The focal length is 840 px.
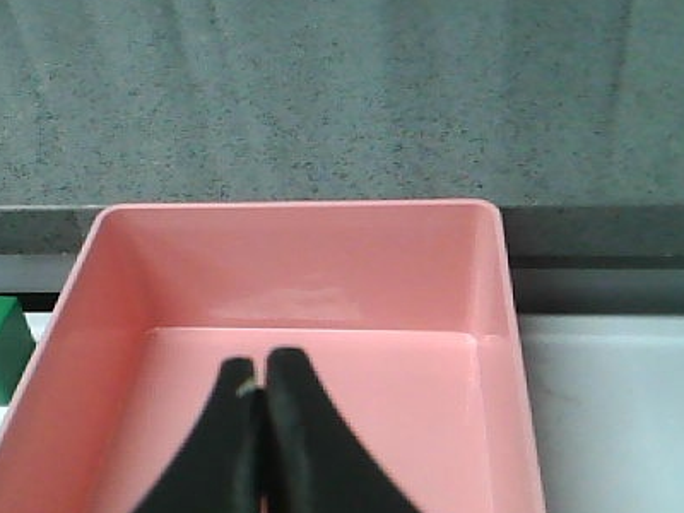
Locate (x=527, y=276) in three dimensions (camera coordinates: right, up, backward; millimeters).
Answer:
(116, -12, -552)

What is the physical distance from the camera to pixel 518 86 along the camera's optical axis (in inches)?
24.13

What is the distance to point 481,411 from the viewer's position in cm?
50.7

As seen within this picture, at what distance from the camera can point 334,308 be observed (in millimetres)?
547

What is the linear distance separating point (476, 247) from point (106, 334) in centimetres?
22.5

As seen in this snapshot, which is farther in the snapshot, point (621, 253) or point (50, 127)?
point (50, 127)

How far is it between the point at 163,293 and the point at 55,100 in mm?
201

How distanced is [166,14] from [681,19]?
0.430 m

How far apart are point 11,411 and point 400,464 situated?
0.212 m

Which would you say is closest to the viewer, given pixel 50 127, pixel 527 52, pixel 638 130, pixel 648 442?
pixel 648 442

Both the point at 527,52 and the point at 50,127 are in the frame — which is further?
the point at 527,52

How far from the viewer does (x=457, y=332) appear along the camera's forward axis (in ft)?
1.815

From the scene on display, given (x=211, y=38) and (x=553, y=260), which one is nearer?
(x=553, y=260)

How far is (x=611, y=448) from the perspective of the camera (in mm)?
490

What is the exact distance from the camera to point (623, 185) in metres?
0.515

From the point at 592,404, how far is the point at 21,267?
1.236 ft

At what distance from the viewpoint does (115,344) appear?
511 mm

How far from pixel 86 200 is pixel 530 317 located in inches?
11.69

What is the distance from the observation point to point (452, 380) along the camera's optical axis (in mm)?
526

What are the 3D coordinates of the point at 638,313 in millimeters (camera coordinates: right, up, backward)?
(187, -35, -566)

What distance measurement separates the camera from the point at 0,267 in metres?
0.571

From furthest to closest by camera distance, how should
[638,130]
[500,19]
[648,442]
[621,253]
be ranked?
1. [500,19]
2. [638,130]
3. [621,253]
4. [648,442]

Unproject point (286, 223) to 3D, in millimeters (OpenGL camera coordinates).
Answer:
(-33, 20, -506)
